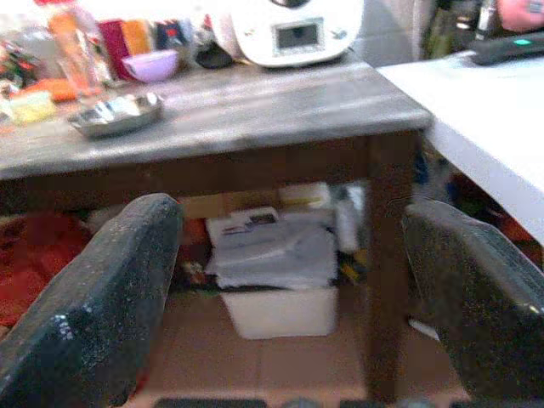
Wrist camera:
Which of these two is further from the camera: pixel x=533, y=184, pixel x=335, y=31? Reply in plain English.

When pixel x=533, y=184 and pixel x=335, y=31 are compared by camera distance, the farther is pixel x=335, y=31.

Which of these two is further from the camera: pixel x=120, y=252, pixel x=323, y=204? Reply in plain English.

When pixel x=120, y=252 and pixel x=323, y=204 are compared by camera distance, the farther is pixel x=323, y=204.

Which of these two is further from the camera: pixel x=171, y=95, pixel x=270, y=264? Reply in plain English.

When pixel x=171, y=95 and pixel x=270, y=264 are compared by camera distance, the farther is pixel x=270, y=264.

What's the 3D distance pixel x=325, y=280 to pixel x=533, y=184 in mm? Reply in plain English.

The distance from pixel x=325, y=280 to pixel x=533, y=184 is 631 millimeters.

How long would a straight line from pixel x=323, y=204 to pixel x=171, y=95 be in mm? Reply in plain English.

As the crow flies, pixel x=323, y=204 to pixel x=171, y=95 is 542 millimeters.

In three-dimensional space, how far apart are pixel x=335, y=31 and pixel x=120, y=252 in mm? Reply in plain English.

In the real scene, pixel x=335, y=31 and pixel x=120, y=252 are separated by 764 millimeters, point to point.

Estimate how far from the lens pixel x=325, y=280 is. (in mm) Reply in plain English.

The distance from the camera to pixel x=325, y=280 is 841 millimeters.

